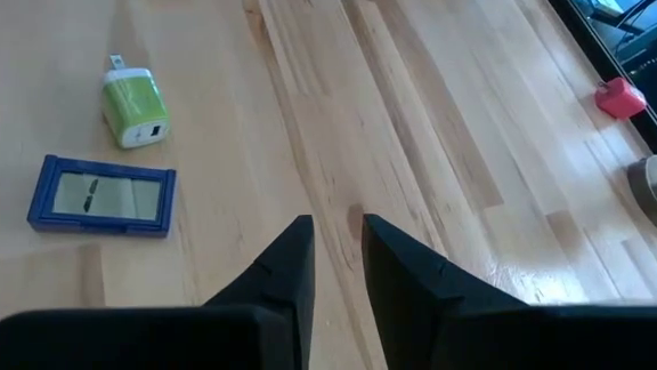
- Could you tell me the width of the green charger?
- Approximately 1.2 in
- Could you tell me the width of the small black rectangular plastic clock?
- Approximately 1.4 in
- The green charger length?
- Approximately 2.2 in
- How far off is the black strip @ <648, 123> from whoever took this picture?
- Approximately 18.8 in
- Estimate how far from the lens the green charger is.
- Approximately 7.7 in
